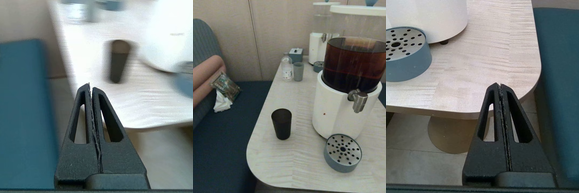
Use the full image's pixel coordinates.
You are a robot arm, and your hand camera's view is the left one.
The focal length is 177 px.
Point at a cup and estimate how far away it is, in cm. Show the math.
Location: (118, 61)
Endpoints: (119, 81), (120, 39)
Span in the image = √((120 − 119)² + (81 − 39)²) = 42 px
True span ≈ 12.2 cm
Depth = focal length × true span ÷ span in the image = 177 × 12.2 ÷ 42 = 51.4 cm
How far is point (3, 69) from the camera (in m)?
1.198
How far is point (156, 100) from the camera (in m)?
0.499
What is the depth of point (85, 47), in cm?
73.5
